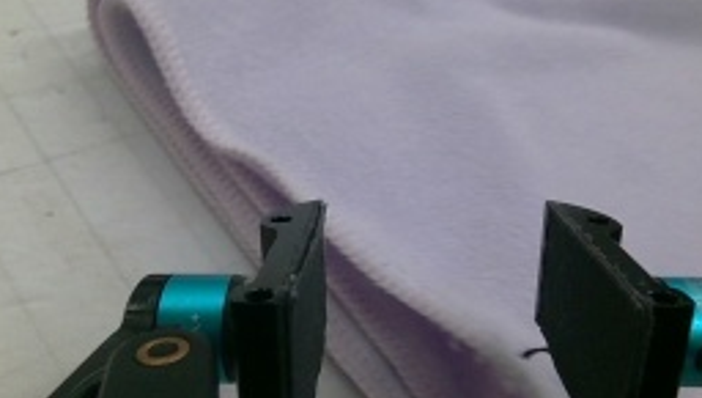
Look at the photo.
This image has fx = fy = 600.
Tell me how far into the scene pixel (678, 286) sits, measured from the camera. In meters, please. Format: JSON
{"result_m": 0.080}

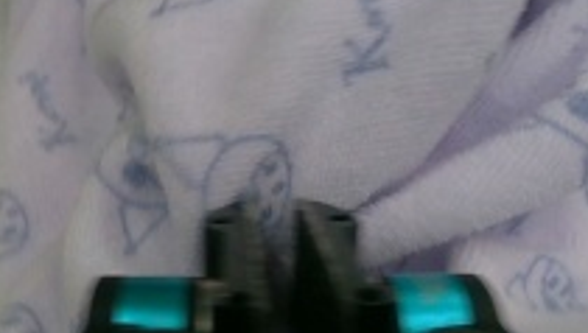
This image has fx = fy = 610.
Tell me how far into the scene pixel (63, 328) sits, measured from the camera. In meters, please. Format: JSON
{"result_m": 0.131}

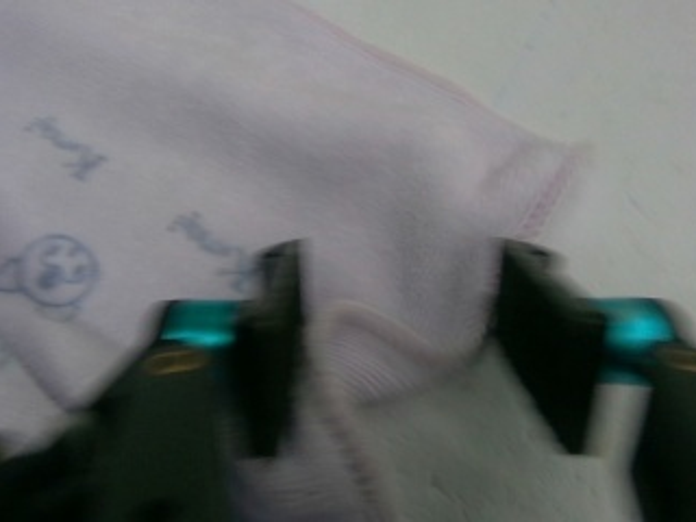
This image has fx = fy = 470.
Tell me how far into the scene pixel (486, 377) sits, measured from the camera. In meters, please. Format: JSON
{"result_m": 0.086}

